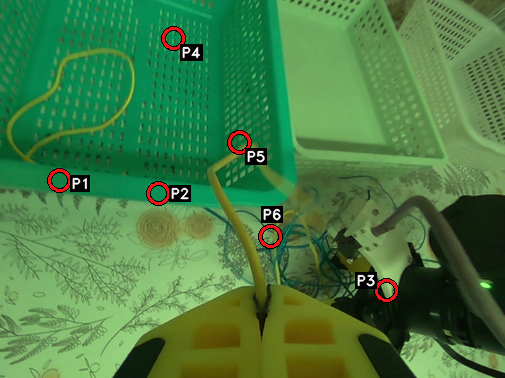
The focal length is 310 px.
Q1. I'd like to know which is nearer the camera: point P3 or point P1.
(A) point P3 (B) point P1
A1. (B) point P1

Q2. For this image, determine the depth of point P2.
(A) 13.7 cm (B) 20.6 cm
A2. (B) 20.6 cm

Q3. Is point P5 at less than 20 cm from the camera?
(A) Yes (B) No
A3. (B) No

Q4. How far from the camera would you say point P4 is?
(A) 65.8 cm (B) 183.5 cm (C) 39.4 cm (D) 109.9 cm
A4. (C) 39.4 cm

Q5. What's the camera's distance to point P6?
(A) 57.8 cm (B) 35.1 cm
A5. (B) 35.1 cm

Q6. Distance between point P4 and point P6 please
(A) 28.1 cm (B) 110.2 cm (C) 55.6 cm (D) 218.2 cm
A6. (A) 28.1 cm

